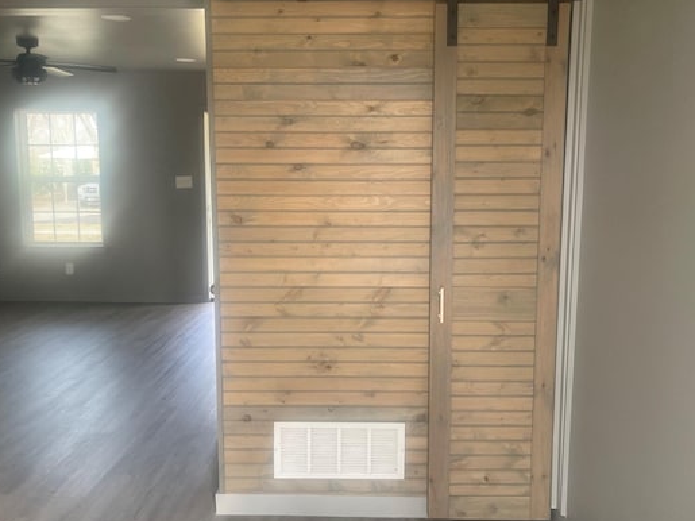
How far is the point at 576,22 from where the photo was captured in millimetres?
2263

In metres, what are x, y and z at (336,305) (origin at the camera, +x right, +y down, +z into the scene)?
(-0.04, 0.18, 2.51)

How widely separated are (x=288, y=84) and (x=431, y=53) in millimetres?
567

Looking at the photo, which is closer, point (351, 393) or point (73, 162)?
point (351, 393)

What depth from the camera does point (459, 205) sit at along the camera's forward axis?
2.42 meters

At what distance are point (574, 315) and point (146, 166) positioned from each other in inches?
210

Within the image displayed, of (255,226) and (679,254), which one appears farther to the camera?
(255,226)

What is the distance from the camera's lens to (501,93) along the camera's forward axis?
237cm

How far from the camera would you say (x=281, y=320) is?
2.53 m

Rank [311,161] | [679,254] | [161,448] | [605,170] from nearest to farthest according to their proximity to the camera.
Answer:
[679,254], [605,170], [311,161], [161,448]

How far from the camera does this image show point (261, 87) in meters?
2.41

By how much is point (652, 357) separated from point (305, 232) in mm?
1331

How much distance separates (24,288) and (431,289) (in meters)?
5.88

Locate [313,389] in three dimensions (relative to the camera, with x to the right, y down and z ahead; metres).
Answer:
(-0.14, 0.54, 2.56)

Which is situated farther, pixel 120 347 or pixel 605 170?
pixel 120 347

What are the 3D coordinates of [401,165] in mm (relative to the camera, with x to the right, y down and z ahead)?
(213, -375, 2426)

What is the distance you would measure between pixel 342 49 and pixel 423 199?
26.0 inches

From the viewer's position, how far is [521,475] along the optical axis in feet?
8.39

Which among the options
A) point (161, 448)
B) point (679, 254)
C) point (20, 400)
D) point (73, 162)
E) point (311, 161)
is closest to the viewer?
point (679, 254)

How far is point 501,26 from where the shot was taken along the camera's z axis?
2.34 meters

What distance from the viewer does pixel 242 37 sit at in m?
2.39

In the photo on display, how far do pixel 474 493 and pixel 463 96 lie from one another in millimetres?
1622

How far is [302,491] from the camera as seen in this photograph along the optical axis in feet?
8.65
